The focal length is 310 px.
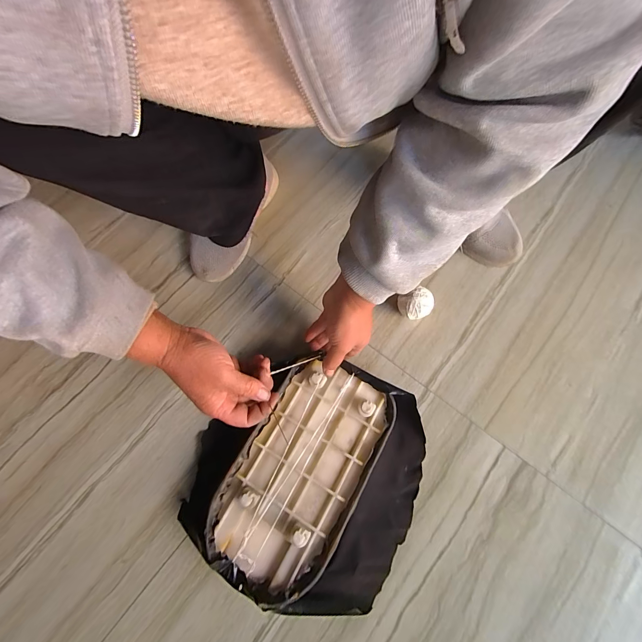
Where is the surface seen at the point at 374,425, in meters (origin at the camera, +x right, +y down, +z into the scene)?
(0.069, 0.137, 0.408)

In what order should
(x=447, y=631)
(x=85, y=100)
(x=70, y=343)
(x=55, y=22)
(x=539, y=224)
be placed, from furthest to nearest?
(x=539, y=224) → (x=447, y=631) → (x=70, y=343) → (x=85, y=100) → (x=55, y=22)

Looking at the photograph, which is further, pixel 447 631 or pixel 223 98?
pixel 447 631

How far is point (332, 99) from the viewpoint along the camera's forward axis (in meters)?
0.18

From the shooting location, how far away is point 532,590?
38.1 centimetres

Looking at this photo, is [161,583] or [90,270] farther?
[161,583]

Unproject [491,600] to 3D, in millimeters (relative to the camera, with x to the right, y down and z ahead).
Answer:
(207, 339, 378)

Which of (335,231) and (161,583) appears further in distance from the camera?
(335,231)

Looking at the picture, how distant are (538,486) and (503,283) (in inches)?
11.54

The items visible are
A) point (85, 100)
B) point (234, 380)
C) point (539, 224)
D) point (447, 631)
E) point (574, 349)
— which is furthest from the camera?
point (539, 224)

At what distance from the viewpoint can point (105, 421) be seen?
46.0 cm

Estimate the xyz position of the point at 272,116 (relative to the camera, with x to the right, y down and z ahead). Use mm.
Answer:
(-29, -123, 187)

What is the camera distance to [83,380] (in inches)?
18.86

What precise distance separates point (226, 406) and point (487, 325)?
39.7 cm

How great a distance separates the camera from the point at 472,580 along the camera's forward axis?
0.39 m

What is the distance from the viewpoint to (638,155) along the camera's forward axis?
0.55m

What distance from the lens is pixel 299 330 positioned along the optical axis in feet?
1.62

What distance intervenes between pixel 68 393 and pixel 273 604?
41.0 centimetres

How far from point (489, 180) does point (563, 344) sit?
1.190 ft

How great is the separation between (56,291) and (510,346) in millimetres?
549

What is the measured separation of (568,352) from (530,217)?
0.785 ft

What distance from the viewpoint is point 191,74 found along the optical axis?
0.512 feet

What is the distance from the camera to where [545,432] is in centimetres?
43.5
